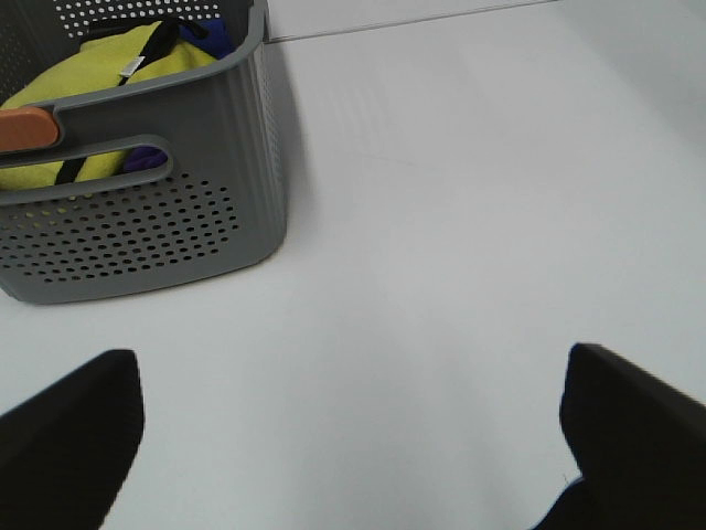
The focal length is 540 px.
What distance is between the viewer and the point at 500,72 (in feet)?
1.934

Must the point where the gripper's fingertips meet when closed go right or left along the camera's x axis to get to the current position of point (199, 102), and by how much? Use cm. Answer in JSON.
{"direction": "left", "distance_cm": 8.4}

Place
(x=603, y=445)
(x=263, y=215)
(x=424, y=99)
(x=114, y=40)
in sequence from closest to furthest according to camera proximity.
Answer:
(x=603, y=445) < (x=263, y=215) < (x=114, y=40) < (x=424, y=99)

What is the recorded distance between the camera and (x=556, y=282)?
0.415 meters

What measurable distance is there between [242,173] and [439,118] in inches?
10.23

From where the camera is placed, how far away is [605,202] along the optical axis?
46.5cm

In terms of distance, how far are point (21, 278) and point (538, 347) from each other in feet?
1.212

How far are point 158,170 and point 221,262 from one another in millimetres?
104

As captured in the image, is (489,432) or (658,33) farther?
(658,33)

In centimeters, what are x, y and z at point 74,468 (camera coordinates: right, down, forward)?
(-4.7, 3.9, 9.4)

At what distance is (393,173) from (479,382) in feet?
0.692

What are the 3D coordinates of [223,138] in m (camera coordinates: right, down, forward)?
(-0.077, -0.061, 0.328)

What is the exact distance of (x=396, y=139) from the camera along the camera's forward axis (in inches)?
20.83

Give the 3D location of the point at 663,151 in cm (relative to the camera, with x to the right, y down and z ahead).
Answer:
(28.5, -8.1, 50.1)

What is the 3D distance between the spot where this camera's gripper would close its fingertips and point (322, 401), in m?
0.257

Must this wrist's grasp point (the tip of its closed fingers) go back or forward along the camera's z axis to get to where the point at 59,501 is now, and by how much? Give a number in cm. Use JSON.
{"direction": "back", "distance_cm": 3.1}

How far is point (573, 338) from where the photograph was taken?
383 millimetres

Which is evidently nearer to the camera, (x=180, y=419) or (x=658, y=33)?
(x=180, y=419)

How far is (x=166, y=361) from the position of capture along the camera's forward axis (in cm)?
38.9

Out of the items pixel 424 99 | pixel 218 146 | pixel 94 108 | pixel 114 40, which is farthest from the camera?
pixel 424 99

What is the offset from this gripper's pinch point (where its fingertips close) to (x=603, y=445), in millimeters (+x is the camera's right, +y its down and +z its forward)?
(48, 7, -16)

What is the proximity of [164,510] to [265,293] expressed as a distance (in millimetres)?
159

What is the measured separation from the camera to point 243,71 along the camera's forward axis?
0.310m

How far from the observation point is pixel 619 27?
2.083 ft

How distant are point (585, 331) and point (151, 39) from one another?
16.81 inches

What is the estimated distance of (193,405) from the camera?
367 mm
